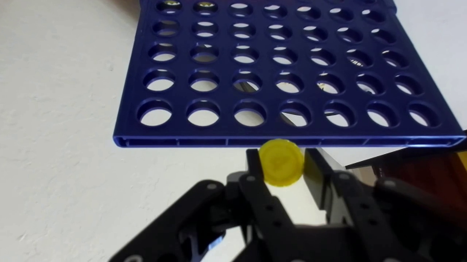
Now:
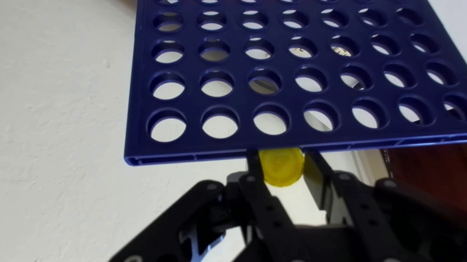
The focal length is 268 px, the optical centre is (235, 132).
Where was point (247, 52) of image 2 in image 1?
[235, 58]
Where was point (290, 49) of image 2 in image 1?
[274, 58]
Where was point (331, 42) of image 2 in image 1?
[311, 53]
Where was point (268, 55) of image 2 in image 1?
[252, 60]
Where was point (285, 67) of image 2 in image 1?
[266, 70]
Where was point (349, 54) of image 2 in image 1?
[326, 64]
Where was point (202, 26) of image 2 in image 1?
[196, 34]
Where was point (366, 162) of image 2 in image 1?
hidden
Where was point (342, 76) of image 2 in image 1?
[319, 83]
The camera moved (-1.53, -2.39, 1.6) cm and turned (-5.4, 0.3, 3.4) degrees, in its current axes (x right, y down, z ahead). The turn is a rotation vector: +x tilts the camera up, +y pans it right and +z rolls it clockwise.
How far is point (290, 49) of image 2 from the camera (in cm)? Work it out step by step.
In image 1: (274, 58)
Lens distortion: small
Without the rotation = (274, 58) rotated by (5.4, -0.3, -3.4) degrees = (268, 28)
Shift in x = 268 - 290 = -22 px
Pixels from centre = 268 - 235 = 33 px
Depth = (focal length * move right - pixels from centre * move ahead) / shift = (268 * (-1.53) - 33 * 1.6) / (-22) = (-410.04 - 52.8) / (-22) = -462.84 / (-22) = 21.0 cm
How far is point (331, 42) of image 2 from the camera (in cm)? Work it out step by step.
In image 1: (311, 53)
Lens distortion: small
Without the rotation = (311, 53) rotated by (5.4, -0.3, -3.4) degrees = (306, 20)
Shift in x = 306 - 331 = -25 px
Pixels from centre = 306 - 235 = 71 px
Depth = (focal length * move right - pixels from centre * move ahead) / shift = (268 * (-1.53) - 71 * 1.6) / (-25) = (-410.04 - 113.6) / (-25) = -523.64 / (-25) = 20.9 cm
